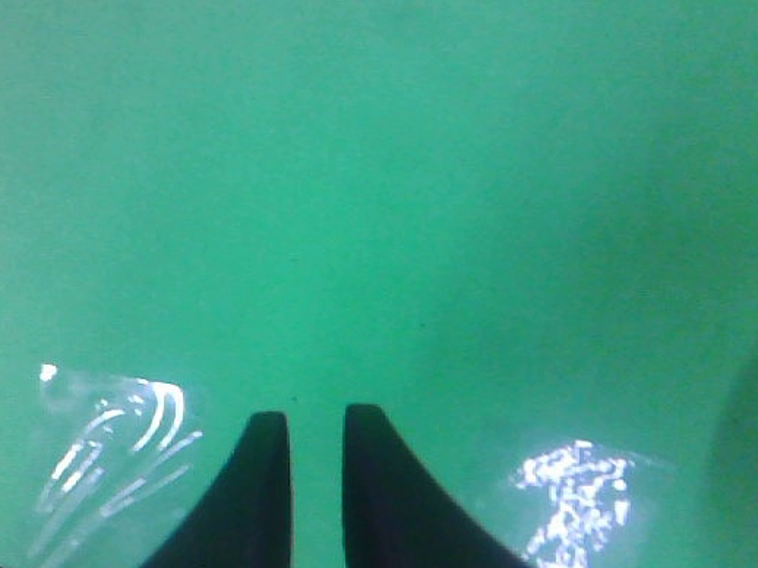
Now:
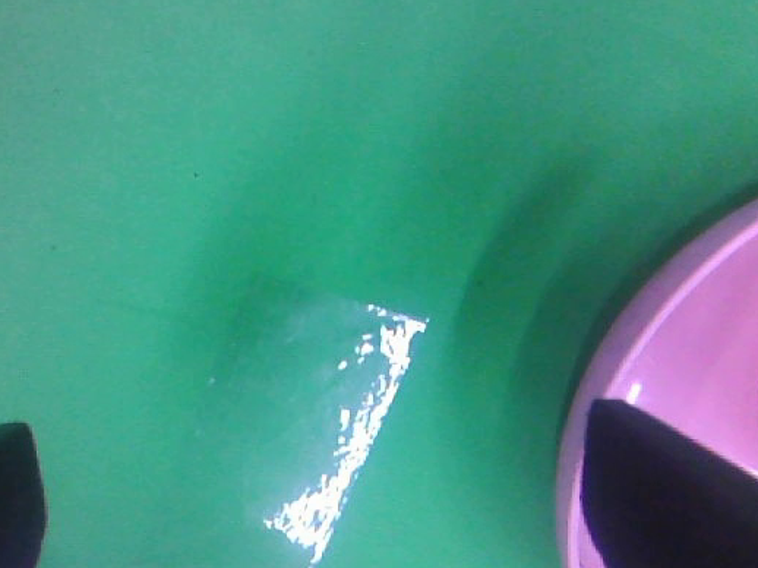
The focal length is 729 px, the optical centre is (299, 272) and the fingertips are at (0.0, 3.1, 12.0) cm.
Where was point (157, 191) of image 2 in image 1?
[386, 342]
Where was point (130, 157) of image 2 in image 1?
[360, 313]
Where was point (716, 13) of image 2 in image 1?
out of view
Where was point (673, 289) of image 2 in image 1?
out of view
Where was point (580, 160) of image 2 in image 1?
out of view
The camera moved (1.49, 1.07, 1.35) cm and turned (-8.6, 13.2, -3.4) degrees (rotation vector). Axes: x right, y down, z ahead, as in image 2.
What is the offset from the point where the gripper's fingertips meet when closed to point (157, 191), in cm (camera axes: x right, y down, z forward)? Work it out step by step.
In image 1: (386, 342)
Lens distortion: small
Without the rotation = (386, 342) rotated by (8.6, -13.2, 3.4) degrees = (216, 232)
Parallax in x = 216 - 157 = 59 px
Pixels from centre = 216 - 299 = -83 px
Depth = (focal length * move right - pixels from centre * move ahead) / parallax = (729 * 1.49 - (-83) * 1.35) / 59 = (1086.21 - (-112.05)) / 59 = 1198.26 / 59 = 20.3 cm
Right of the camera = (x - centre x) * depth / focal length = (157 - 299) * 20.3 / 729 = -4.0 cm
Down from the camera = (y - centre y) * depth / focal length = (191 - 272) * 20.3 / 729 = -2.3 cm
Offset = (right, down, depth) - fingertips = (-4.0, -2.3, 20.3) - (0.0, 3.1, 12.0) = (-4.0, -5.4, 8.3) cm
Between the fingers? no
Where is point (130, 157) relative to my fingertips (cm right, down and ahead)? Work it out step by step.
In image 1: (360, 313)
Lens distortion: small
Without the rotation = (360, 313) rotated by (8.6, -13.2, 3.4) degrees = (192, 201)
Parallax in x = 192 - 130 = 62 px
Pixels from centre = 192 - 299 = -107 px
Depth = (focal length * move right - pixels from centre * move ahead) / parallax = (729 * 1.49 - (-107) * 1.35) / 62 = (1086.21 - (-144.45)) / 62 = 1230.66 / 62 = 19.8 cm
Right of the camera = (x - centre x) * depth / focal length = (130 - 299) * 19.8 / 729 = -4.6 cm
Down from the camera = (y - centre y) * depth / focal length = (157 - 272) * 19.8 / 729 = -3.1 cm
Offset = (right, down, depth) - fingertips = (-4.6, -3.1, 19.8) - (0.0, 3.1, 12.0) = (-4.6, -6.2, 7.8) cm
Between the fingers? no
